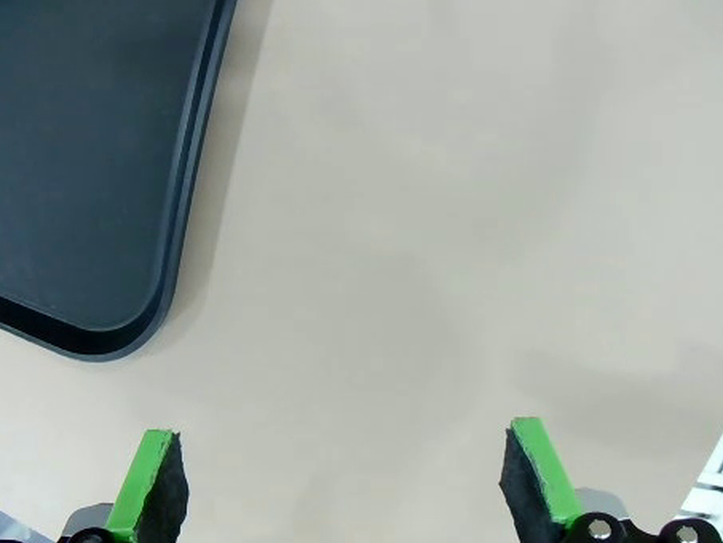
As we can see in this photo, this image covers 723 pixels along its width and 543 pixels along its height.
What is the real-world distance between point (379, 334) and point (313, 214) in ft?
0.215

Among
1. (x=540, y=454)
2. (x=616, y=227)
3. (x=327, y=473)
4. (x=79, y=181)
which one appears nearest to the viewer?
(x=540, y=454)

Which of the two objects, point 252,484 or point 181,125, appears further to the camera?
point 252,484

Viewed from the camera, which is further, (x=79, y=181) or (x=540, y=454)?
(x=79, y=181)

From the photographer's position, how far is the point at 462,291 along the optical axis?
0.885 ft

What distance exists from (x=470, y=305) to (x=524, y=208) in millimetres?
52

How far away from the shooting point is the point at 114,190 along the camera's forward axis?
0.277 meters

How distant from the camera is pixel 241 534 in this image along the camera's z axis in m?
0.318

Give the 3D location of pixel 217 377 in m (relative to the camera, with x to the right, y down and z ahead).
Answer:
(-0.076, 0.056, 0.296)

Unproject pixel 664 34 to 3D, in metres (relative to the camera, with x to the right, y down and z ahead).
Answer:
(0.143, -0.111, 0.231)

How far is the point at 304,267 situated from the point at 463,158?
0.091m

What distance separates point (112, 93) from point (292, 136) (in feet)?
0.321

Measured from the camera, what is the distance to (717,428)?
268mm

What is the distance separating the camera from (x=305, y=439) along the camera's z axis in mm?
297

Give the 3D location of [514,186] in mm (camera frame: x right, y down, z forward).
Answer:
(70, -39, 256)

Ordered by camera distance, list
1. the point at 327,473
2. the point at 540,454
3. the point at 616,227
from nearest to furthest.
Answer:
the point at 540,454 < the point at 616,227 < the point at 327,473

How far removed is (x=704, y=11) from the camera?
0.736ft

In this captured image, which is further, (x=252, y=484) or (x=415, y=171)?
(x=252, y=484)

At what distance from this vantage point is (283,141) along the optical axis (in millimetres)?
264

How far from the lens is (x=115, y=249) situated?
0.284m

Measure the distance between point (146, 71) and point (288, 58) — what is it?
0.072 metres

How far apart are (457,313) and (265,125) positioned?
0.127 meters

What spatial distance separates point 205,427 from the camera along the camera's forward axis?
30.4 cm
